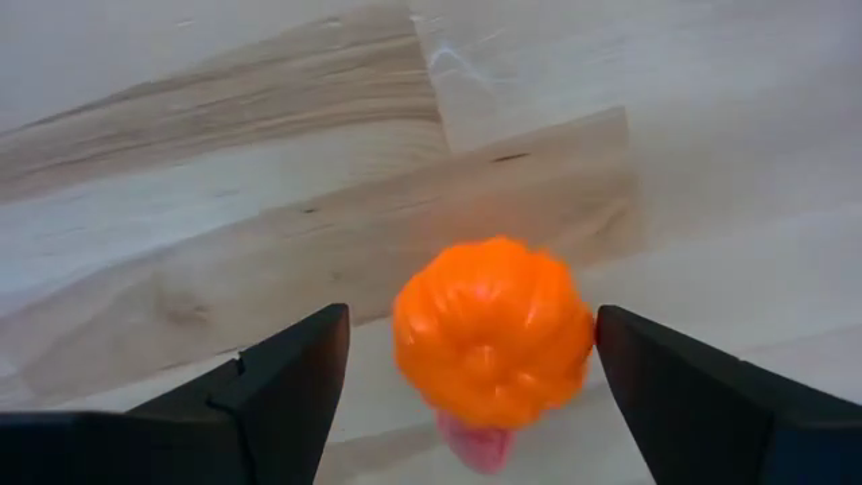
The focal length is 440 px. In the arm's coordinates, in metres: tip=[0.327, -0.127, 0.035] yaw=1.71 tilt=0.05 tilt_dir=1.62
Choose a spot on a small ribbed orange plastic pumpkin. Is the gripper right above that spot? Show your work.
Small ribbed orange plastic pumpkin: pixel (492, 322)
Spot straight below the gripper: (474, 322)
Gap right in the picture ~ 0.002 m
Gap up in the picture ~ 0.008 m
Picture right, in the arm's axes = (cos(yaw), sin(yaw)) = (cos(1.71), sin(1.71)) = (-0.139, 0.990)
Picture up, in the arm's axes = (-sin(yaw), cos(yaw)) = (-0.990, -0.139)
Move = gap right * picture right + gap up * picture up = 0.002 * (-0.139, 0.990) + 0.008 * (-0.990, -0.139) = (-0.008, 0.001) m
Goal = tip + move = (0.327, -0.127) + (-0.008, 0.001) = (0.319, -0.126) m
Distance to move = sqrt((-0.008)**2 + 0.001**2) = 0.008 m
Lined up (within 0.02 m)? 0.008 < 0.02, so yes
